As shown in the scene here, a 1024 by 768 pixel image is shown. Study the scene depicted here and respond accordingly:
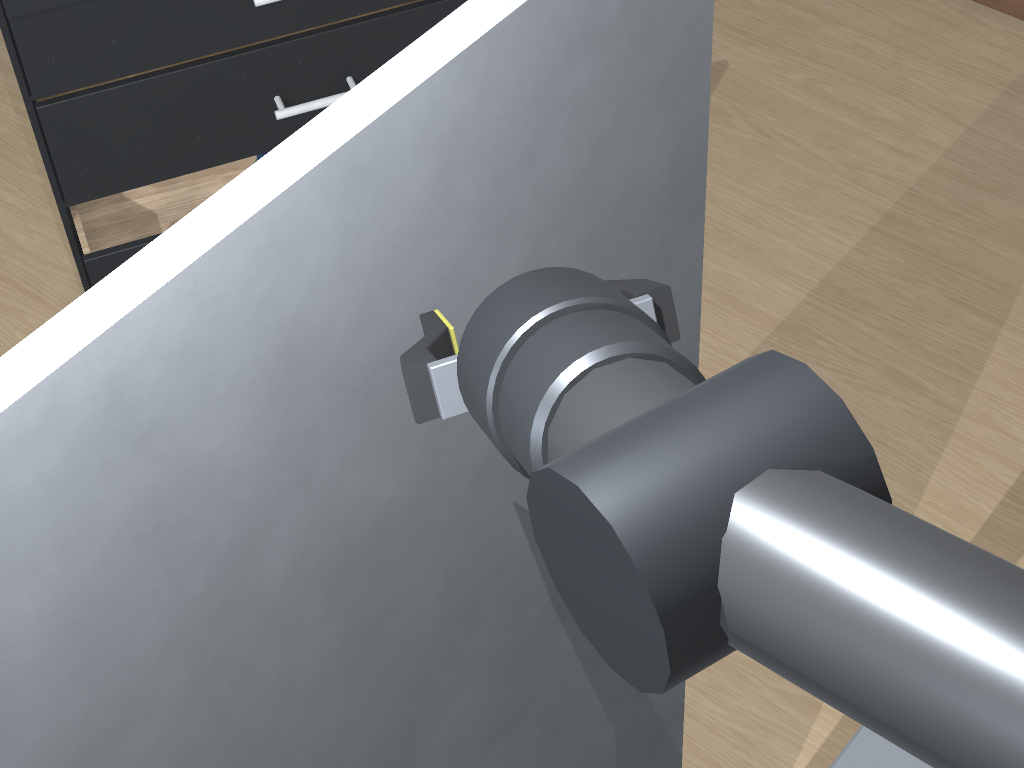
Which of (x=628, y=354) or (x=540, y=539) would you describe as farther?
(x=628, y=354)

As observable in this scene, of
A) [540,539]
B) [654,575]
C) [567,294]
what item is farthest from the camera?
[567,294]

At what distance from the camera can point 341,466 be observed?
0.789m

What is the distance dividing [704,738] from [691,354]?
103.8 cm

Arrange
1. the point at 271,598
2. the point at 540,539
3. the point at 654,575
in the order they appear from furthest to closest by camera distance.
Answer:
the point at 271,598 → the point at 540,539 → the point at 654,575

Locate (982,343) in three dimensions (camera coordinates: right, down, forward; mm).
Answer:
(620, -53, 2365)

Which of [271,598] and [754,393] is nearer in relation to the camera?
[754,393]

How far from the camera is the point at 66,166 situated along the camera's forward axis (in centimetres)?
209.2

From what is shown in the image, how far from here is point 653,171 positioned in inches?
35.36

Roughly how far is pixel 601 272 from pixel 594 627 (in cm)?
39.0

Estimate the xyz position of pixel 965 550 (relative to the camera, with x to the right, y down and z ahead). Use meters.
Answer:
(0.117, 0.043, 0.465)

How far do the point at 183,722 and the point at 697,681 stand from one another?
132.1 centimetres

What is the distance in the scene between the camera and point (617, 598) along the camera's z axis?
0.507 metres

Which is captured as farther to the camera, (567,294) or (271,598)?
(271,598)

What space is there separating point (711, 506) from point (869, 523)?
44 millimetres

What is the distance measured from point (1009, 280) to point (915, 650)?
2.084 m

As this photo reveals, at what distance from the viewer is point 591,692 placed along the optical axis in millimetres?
1169

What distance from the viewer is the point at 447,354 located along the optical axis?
2.312ft

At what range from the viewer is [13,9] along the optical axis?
1841mm

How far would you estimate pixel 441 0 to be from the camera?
2119 millimetres

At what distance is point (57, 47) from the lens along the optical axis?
1.976m

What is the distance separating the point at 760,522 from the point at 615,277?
0.442 metres

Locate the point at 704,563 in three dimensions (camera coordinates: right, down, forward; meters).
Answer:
(0.052, 0.049, 0.489)
